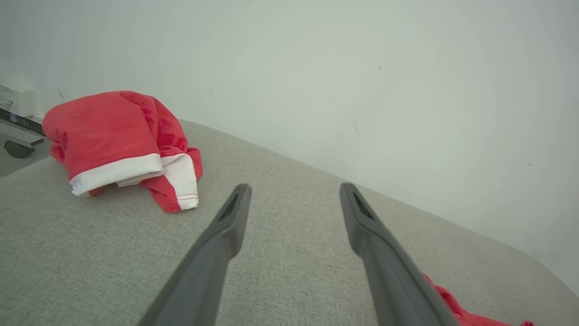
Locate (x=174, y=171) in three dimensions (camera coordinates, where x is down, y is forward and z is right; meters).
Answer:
(0.015, 0.241, -0.122)

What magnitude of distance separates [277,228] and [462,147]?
2.113 feet

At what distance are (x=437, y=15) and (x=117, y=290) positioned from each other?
2.368 ft

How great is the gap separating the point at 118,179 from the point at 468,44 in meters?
0.732

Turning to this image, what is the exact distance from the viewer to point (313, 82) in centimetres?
58.5

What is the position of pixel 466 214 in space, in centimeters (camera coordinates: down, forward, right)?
(18.9, 72.3, 59.0)

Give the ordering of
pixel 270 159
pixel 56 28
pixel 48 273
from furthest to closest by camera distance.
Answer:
1. pixel 56 28
2. pixel 270 159
3. pixel 48 273

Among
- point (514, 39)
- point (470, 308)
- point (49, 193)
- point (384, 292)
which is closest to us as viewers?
point (384, 292)

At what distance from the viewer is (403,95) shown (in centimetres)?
58.2

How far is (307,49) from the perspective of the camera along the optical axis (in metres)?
0.554

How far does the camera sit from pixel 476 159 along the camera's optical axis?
639 mm

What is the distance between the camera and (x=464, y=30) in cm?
50.8

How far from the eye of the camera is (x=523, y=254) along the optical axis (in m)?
0.515

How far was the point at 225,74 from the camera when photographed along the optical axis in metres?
0.596

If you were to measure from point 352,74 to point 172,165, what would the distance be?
1.605 feet

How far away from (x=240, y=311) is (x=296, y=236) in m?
0.100

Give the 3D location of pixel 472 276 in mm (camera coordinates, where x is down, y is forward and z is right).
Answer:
(175, 317, 271)

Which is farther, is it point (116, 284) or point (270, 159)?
point (270, 159)

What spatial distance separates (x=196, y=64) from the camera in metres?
0.591

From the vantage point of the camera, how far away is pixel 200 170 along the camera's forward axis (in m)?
0.290

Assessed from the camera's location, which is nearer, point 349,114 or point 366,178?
point 349,114

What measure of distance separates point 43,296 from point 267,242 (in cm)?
17.1

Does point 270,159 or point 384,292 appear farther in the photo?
point 270,159
